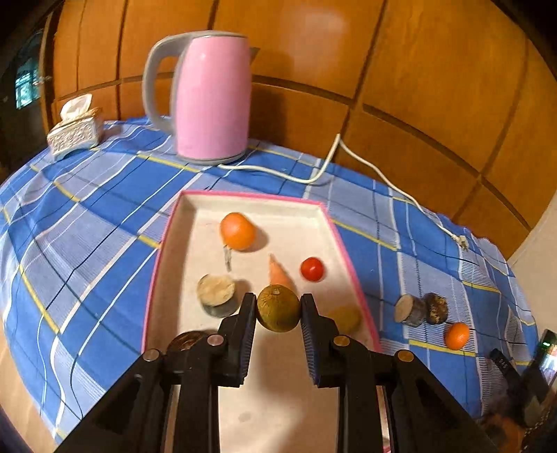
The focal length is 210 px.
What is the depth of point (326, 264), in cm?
24.8
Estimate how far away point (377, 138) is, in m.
0.41
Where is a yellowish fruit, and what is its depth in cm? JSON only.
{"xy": [279, 308], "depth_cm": 10.2}
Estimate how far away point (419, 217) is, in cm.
37.6
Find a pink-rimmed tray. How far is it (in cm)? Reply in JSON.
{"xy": [277, 412], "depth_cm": 13.1}
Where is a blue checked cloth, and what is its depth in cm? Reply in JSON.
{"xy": [117, 192], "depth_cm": 27.2}
